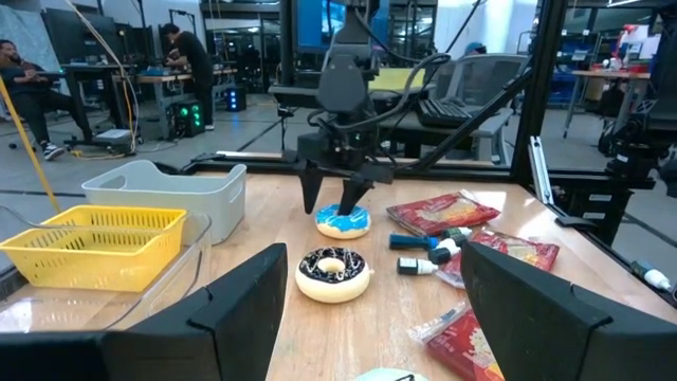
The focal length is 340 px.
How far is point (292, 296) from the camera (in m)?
0.382
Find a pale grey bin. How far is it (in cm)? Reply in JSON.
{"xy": [215, 201], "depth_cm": 46.1}
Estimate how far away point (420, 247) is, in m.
0.472
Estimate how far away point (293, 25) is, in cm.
110.6
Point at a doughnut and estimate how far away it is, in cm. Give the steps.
Pixel: (332, 269)
Edge pixels: (295, 275), (370, 275)
Apparent size = 370 - 295 = 75 px
Real size ≈ 8.4 cm
Depth = focal length * real size / apparent size = 340 * 8.4 / 75 = 38.1 cm
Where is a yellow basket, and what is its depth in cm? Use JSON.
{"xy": [97, 258], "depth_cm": 35.6}
